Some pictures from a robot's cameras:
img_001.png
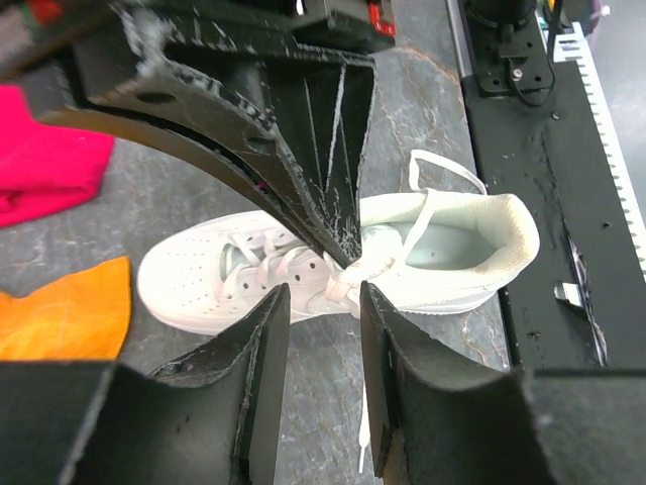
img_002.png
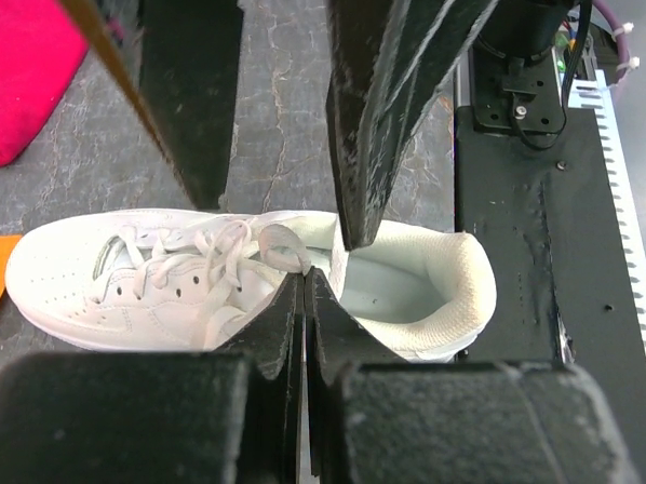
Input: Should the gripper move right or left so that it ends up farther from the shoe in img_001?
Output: Left.
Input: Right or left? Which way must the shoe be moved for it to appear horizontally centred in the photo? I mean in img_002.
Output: Right.
